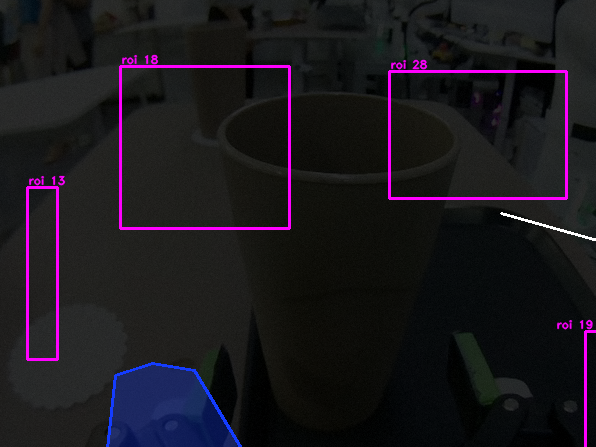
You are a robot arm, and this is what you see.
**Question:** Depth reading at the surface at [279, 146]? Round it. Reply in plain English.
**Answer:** I'd estimate 18 cm.

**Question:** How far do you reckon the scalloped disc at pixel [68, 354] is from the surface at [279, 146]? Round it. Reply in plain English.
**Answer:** It comes to 21 cm.

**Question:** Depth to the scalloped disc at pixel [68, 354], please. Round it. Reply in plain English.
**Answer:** It's about 24 cm away.

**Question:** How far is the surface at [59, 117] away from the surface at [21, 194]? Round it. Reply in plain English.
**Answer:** I get 204 cm.

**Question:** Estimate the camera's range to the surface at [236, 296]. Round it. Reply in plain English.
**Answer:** Somewhere near 30 cm.

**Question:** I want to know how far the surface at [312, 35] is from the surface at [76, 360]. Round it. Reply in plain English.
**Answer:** That's roughly 174 cm.

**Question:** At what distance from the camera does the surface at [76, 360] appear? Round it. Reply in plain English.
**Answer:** About 24 cm.

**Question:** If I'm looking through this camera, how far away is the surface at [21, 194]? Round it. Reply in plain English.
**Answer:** 230 cm, roughly.

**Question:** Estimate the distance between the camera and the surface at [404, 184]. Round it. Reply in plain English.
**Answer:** Roughly 11 cm from the viewpoint.

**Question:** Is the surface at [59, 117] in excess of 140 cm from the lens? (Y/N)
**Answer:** N.

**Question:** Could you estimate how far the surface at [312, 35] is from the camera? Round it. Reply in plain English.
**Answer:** That's 168 cm.

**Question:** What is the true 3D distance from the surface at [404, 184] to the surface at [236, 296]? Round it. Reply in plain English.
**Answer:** roughly 21 cm

